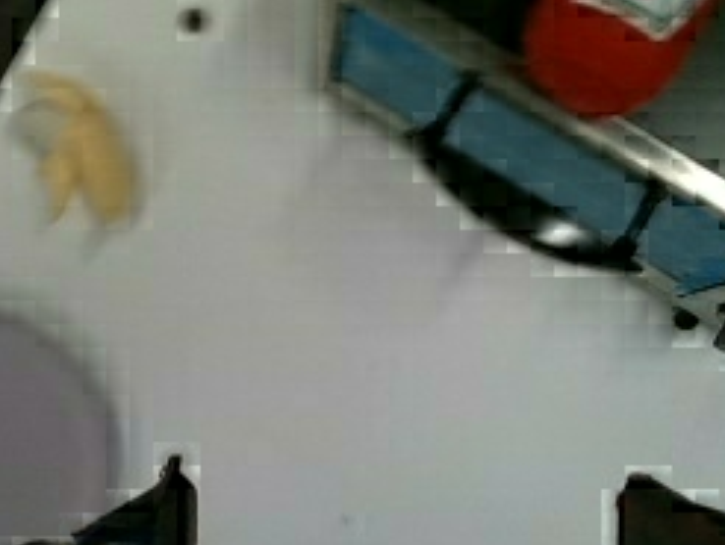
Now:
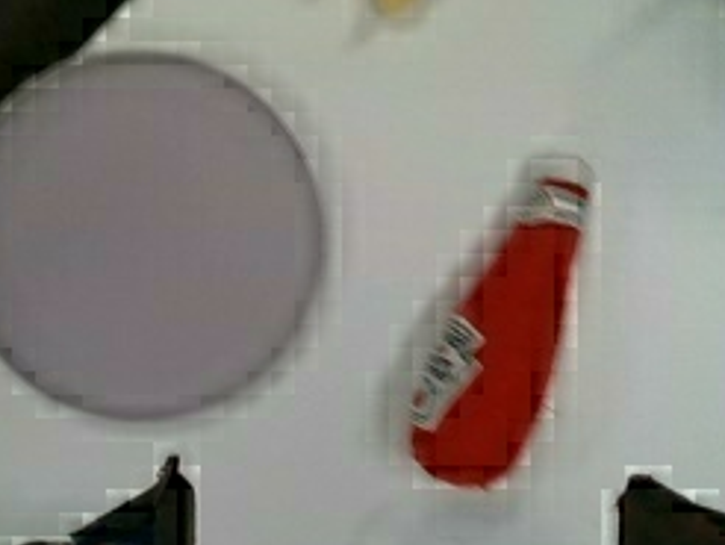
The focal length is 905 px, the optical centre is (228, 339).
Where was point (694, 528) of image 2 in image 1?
on the gripper
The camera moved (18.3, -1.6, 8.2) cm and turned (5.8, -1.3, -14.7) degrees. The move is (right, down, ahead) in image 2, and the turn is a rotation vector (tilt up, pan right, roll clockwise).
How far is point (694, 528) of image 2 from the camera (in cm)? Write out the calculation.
Match in image 1: it moves with the camera, so can't triangulate
Depth by eye: about 14.5 cm
